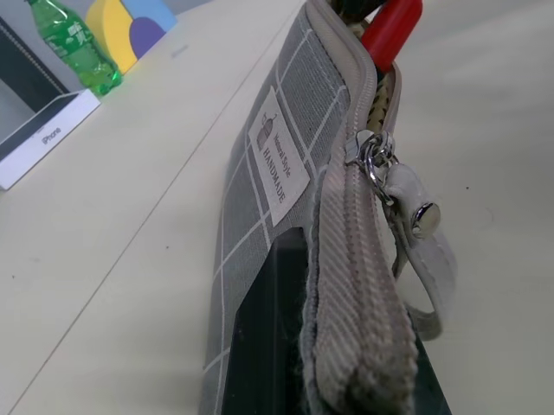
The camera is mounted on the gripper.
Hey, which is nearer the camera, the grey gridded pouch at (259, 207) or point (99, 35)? the grey gridded pouch at (259, 207)
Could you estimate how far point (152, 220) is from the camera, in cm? 24.5 centimetres
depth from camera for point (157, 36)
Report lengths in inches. 25.2 inches
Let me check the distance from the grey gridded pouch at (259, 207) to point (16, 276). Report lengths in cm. 24.6 centimetres
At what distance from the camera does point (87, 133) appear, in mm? 452 millimetres
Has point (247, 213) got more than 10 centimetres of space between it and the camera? yes
